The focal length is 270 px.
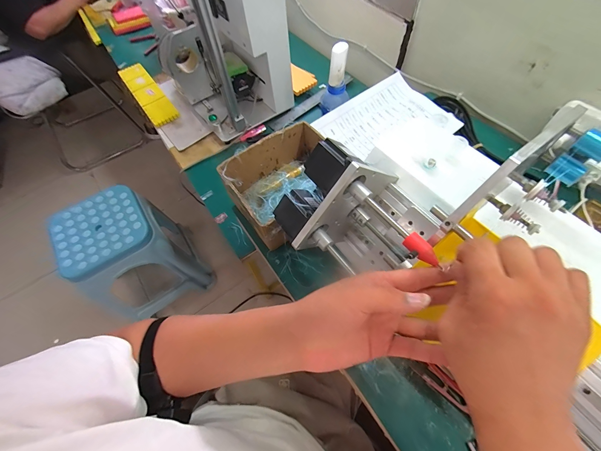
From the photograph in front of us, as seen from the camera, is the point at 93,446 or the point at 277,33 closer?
the point at 93,446

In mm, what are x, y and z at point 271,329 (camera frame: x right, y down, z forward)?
(-28, 103, 272)

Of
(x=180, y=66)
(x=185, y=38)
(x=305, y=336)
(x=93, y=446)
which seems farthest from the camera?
(x=180, y=66)

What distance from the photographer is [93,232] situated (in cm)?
88.9

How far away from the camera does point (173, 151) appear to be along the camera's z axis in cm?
77.0

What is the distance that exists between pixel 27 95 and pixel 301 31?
130.3 centimetres

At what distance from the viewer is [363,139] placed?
2.014 feet

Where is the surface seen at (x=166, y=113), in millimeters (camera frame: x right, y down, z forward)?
(-408, -342, 838)

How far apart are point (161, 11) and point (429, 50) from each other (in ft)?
2.658

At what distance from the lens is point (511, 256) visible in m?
0.222

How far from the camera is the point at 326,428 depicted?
48.4cm

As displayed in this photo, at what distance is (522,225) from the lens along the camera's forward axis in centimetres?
30.2

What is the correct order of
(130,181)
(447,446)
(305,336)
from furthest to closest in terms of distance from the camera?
(130,181)
(447,446)
(305,336)

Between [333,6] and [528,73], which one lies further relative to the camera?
[333,6]

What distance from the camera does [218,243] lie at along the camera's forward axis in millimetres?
1267

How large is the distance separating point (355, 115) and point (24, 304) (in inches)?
67.04

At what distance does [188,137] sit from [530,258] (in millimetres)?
822

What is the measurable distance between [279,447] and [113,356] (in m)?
0.235

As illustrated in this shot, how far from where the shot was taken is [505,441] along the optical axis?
19.8 centimetres

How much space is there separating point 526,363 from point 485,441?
6.7cm

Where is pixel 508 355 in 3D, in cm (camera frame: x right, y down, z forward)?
(15.1, 9.4, 19.9)

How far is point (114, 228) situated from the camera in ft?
2.910
